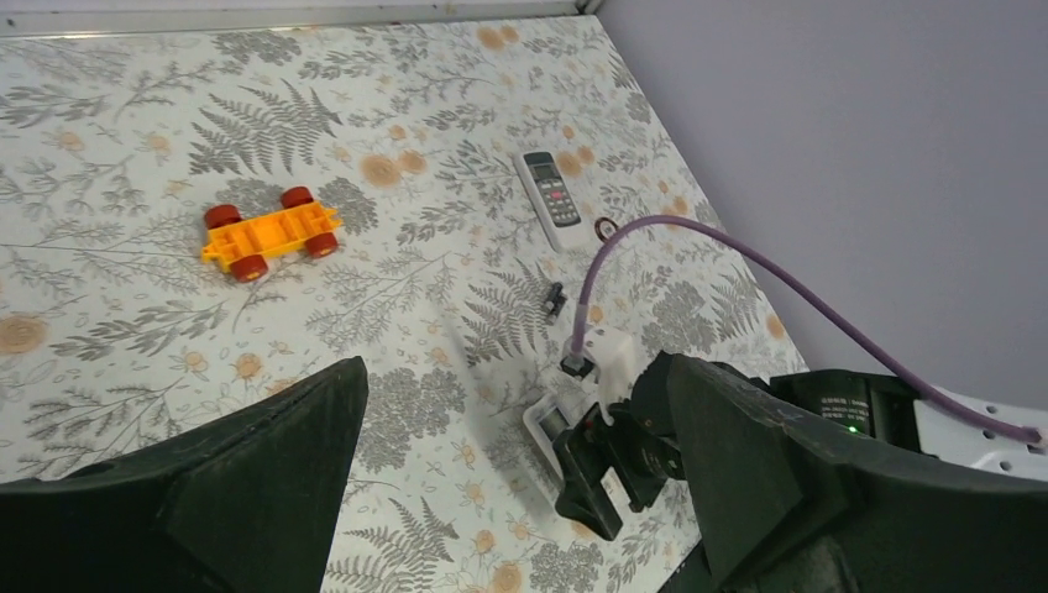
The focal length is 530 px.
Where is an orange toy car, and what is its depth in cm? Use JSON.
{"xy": [260, 237], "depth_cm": 44.7}
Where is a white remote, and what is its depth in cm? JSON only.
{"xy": [569, 234], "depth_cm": 65.8}
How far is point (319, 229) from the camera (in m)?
0.474
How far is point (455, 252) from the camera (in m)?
0.566
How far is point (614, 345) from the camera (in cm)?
43.0
